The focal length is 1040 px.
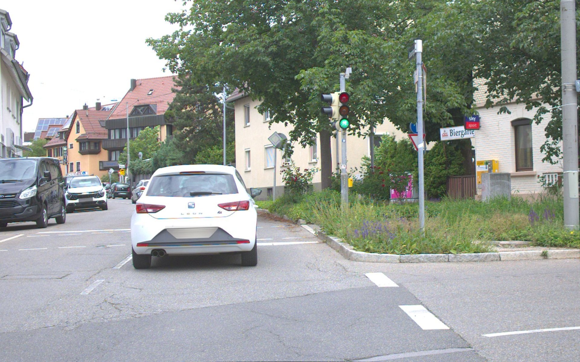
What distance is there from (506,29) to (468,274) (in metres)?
8.71

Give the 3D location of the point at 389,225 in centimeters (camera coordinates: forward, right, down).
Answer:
(1628, 159, 75)

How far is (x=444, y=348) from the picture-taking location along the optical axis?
8.12m

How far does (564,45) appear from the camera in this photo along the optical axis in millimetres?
20175

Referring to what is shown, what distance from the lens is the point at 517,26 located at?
20739mm

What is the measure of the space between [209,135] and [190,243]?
64.8 meters

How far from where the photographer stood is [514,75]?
22.8 m

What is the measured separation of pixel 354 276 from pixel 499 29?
947cm

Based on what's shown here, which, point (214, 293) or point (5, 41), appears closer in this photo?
point (214, 293)

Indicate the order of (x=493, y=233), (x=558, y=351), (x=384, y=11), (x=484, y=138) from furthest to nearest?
(x=484, y=138)
(x=384, y=11)
(x=493, y=233)
(x=558, y=351)

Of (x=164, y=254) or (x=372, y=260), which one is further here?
(x=372, y=260)

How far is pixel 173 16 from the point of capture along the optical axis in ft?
107

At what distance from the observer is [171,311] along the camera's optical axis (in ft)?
34.4

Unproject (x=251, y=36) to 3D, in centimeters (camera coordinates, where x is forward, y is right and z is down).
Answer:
(2801, -98, -379)

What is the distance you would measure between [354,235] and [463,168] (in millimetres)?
25308

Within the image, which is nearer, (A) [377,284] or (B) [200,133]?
(A) [377,284]

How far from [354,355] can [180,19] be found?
2534 cm

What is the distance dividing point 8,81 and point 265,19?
53.9 ft

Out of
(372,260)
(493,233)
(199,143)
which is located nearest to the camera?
(372,260)

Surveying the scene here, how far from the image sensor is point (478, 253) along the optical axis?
47.7ft

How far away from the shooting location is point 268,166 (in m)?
63.6

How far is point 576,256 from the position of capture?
15108 millimetres

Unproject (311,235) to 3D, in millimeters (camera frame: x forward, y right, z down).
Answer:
(20491, 464, 1148)
